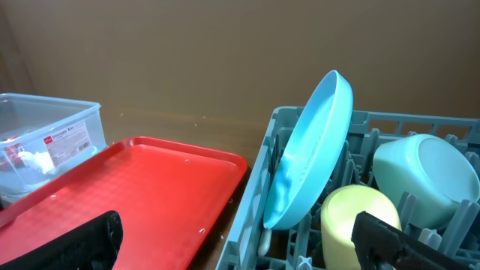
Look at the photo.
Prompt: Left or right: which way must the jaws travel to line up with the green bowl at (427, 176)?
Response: right

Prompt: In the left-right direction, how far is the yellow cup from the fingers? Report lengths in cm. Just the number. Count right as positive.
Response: 8.5

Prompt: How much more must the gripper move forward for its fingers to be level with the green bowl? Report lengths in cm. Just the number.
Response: 15.2

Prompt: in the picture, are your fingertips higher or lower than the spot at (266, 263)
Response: Higher.

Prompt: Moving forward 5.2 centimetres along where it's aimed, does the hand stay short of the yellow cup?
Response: Yep.

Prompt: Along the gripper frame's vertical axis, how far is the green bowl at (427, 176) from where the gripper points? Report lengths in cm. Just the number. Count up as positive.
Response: -8.1

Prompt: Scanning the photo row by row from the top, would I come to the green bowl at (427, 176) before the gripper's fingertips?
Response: Yep.

